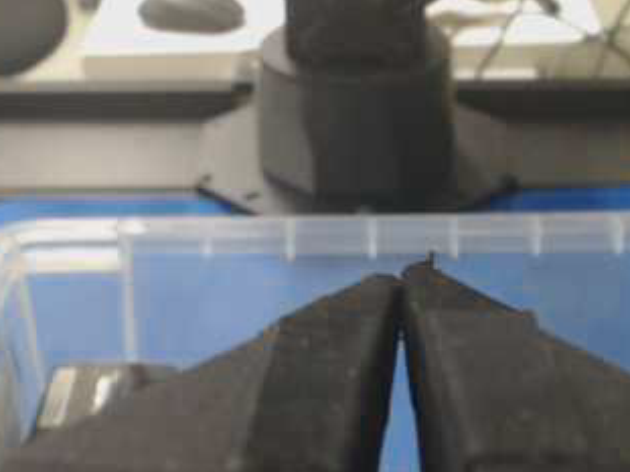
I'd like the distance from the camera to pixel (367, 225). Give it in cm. 48.7
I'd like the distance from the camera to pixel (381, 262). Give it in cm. 49.1
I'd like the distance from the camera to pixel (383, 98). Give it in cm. 66.3
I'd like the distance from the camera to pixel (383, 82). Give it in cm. 65.9
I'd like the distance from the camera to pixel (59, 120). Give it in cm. 87.6
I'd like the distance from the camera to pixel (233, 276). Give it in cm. 49.1
